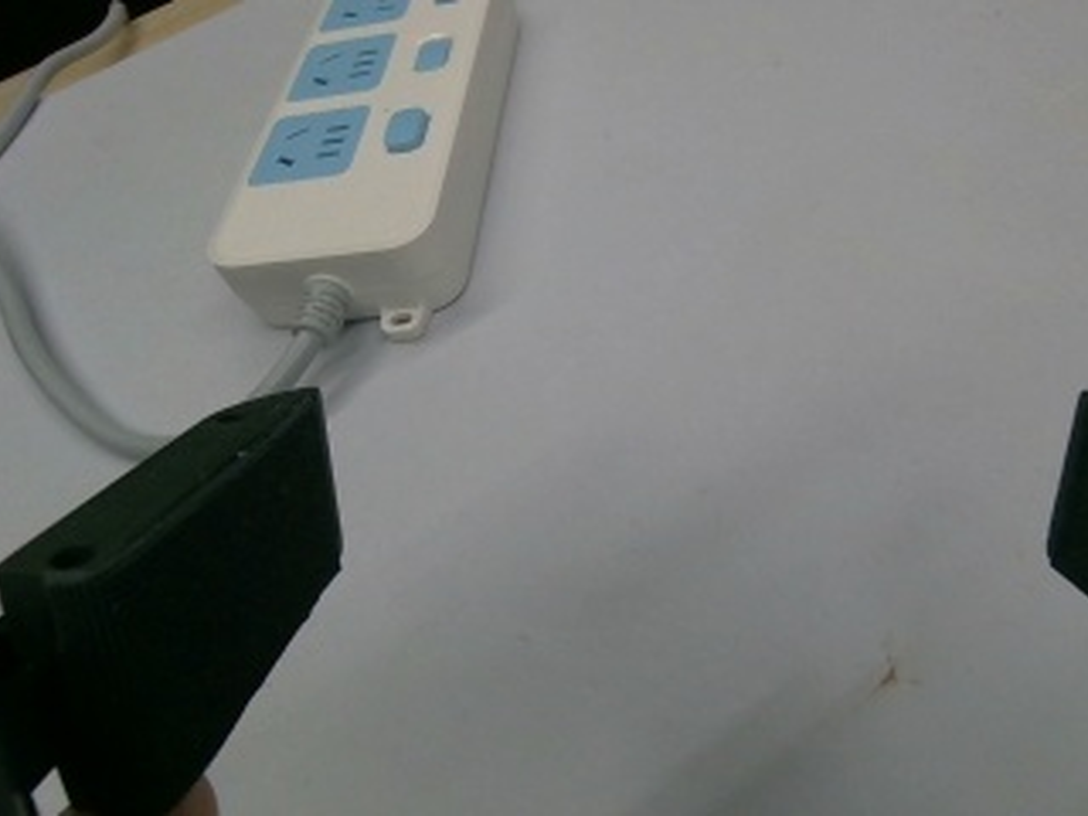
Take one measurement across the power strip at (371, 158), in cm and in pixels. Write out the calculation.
Real span: about 7.3 cm
Opposite edges: (263, 137), (483, 181)
Span in the image = sqrt((483 - 263)^2 + (181 - 137)^2) = 224 px
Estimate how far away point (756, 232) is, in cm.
21.7
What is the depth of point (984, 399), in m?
0.176
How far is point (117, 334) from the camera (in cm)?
24.0
